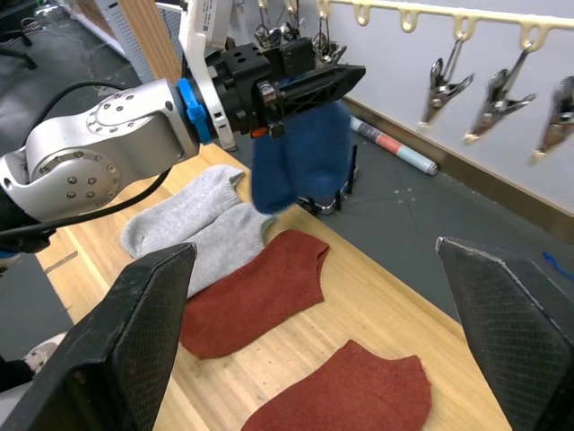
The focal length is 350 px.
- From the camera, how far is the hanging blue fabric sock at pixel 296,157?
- 35.4 centimetres
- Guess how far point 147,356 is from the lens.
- 7.0 centimetres
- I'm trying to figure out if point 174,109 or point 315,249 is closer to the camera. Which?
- point 174,109
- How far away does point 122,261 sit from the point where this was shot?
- 44.2 centimetres
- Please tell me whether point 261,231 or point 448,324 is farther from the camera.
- point 261,231
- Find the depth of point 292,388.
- 32.2 centimetres
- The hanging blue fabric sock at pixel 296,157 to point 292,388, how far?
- 22.0 centimetres
